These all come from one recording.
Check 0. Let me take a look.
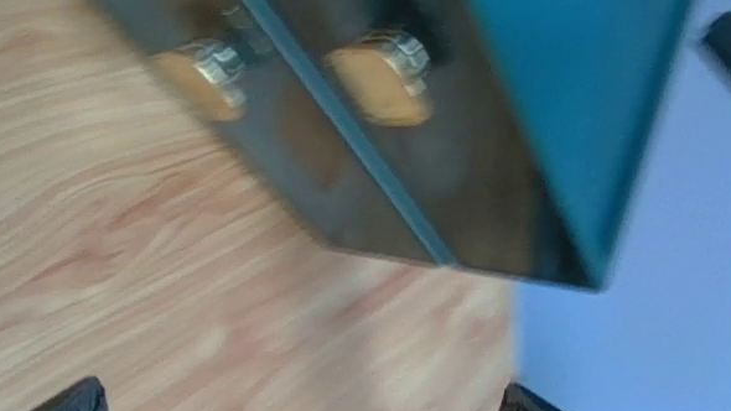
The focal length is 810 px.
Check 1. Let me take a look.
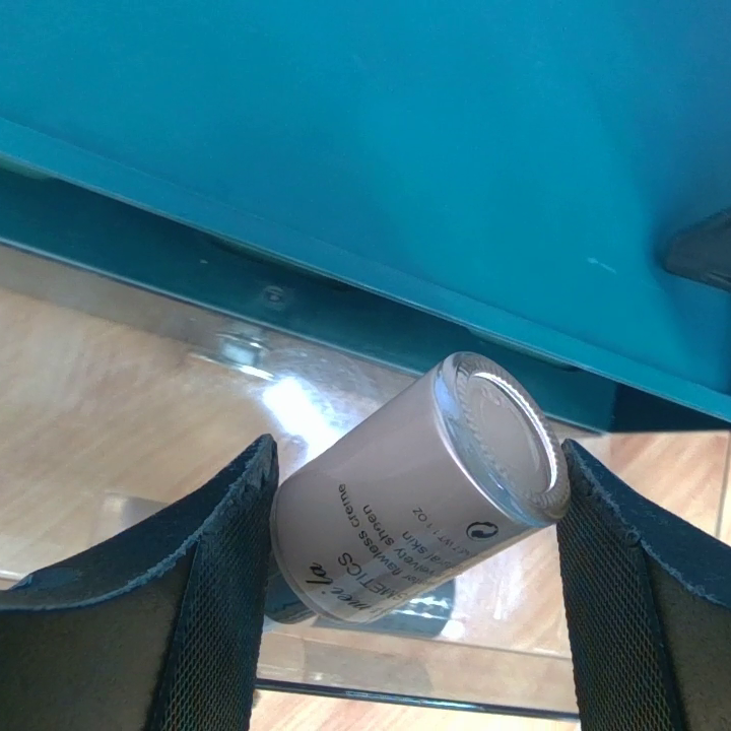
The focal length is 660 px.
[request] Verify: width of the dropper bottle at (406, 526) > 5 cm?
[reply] no
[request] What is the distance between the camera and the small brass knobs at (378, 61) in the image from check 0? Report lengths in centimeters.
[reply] around 25 cm
